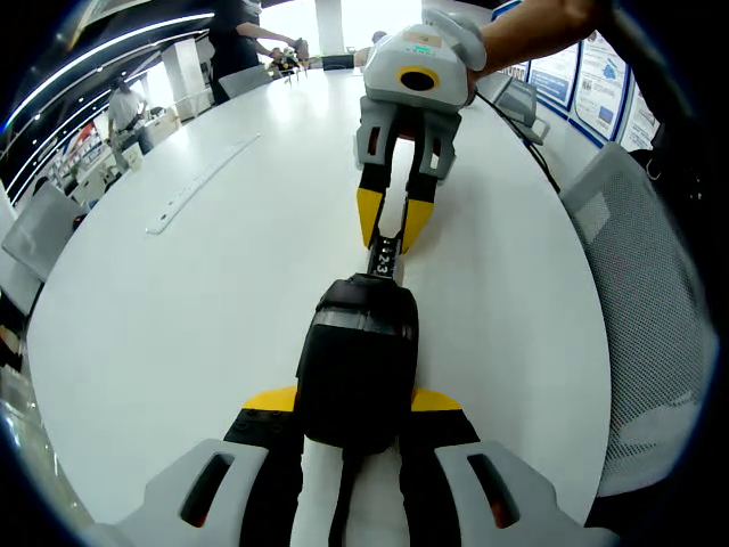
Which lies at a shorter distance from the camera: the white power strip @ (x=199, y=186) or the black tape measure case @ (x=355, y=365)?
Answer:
It looks like the black tape measure case is nearer.
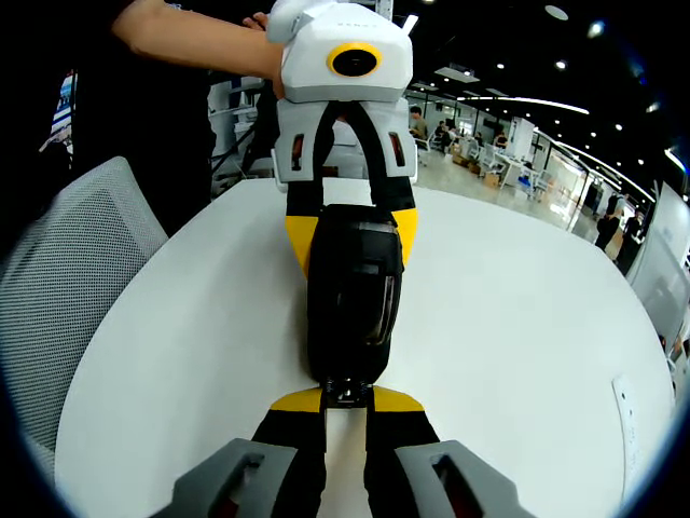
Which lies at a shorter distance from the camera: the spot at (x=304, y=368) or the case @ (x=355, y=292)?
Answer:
It looks like the case @ (x=355, y=292) is nearer.
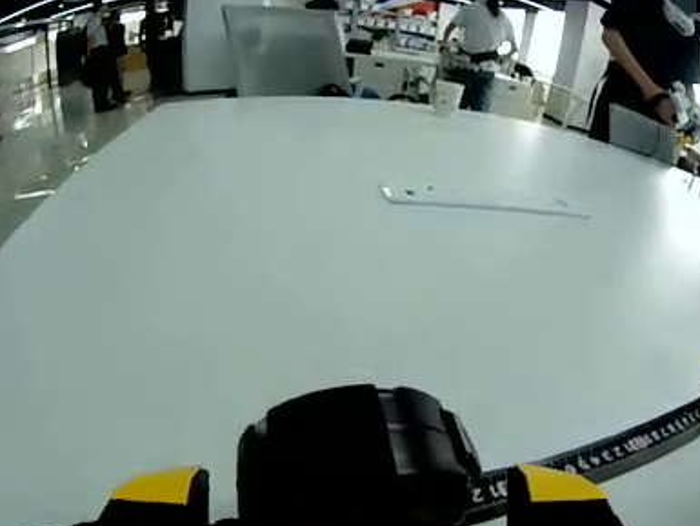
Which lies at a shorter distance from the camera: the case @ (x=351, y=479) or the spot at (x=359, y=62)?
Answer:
It looks like the case @ (x=351, y=479) is nearer.
